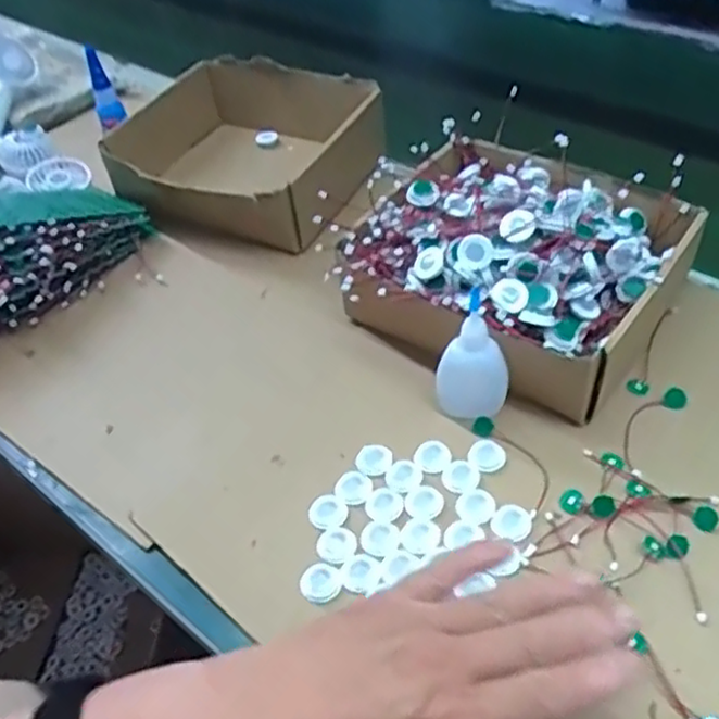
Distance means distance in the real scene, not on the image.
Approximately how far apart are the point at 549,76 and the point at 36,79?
0.655m

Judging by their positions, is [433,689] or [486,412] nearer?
[433,689]

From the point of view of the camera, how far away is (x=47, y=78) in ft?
2.915

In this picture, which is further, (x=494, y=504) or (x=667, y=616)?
(x=494, y=504)

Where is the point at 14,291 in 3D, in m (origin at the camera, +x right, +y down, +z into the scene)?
(-0.265, -0.052, 0.574)

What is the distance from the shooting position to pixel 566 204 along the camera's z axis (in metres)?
0.486

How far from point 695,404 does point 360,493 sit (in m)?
0.235

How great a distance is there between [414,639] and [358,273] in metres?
0.260

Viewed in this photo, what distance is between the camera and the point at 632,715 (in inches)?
14.50

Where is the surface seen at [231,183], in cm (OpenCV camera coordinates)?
(-12.7, -17.5, 74.2)

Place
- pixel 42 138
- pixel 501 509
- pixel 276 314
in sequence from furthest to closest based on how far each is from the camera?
pixel 42 138 → pixel 276 314 → pixel 501 509

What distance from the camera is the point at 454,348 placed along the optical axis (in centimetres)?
46.9

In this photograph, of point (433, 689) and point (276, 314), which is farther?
point (276, 314)

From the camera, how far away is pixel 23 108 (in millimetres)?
841

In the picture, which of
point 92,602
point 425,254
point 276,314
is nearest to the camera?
point 425,254

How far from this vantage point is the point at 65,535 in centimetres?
130.4

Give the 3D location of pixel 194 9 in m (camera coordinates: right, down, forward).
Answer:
(-0.308, -0.655, 1.397)

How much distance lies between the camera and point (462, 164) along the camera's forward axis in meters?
0.619

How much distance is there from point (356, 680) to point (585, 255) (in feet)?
0.990

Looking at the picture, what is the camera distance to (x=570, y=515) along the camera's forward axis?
0.445 m

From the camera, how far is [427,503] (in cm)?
45.9

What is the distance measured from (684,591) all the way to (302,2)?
46.36 inches

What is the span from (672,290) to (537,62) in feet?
1.944
